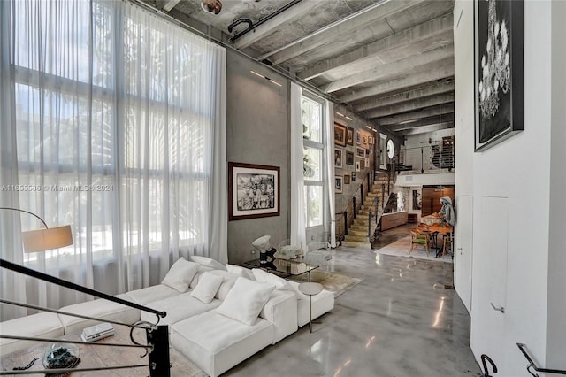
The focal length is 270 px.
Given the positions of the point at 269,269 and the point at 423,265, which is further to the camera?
the point at 423,265

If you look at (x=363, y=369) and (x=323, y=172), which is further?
(x=323, y=172)

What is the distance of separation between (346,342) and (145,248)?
11.1 feet

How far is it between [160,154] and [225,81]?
2217 millimetres

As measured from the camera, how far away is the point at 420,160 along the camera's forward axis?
1592cm

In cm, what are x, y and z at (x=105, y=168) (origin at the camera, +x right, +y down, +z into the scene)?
(-267, -30, 404)

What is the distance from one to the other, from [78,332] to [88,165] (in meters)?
2.18

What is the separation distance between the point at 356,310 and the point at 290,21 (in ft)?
17.8

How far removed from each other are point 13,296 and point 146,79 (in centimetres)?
352

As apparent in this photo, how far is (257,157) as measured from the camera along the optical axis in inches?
263

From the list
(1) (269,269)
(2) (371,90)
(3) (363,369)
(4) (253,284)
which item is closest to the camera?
(3) (363,369)

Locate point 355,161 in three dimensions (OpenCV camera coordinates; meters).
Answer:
(3.02, -1.13, 11.22)

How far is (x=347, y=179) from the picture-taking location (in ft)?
34.8

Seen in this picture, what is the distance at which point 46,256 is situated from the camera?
3.54 metres

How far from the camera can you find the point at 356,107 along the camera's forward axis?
10.9 m

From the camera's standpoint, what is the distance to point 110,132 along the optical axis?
13.4 ft

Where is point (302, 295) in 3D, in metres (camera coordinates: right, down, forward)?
(0.27, 1.54, 3.87)

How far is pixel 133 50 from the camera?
432 centimetres

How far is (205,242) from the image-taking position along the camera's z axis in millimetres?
5328

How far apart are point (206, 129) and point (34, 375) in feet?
13.7

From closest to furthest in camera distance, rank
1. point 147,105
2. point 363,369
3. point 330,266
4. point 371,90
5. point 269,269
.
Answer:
point 363,369 → point 147,105 → point 269,269 → point 330,266 → point 371,90

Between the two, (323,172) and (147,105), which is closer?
(147,105)

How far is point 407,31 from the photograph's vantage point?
5.56m
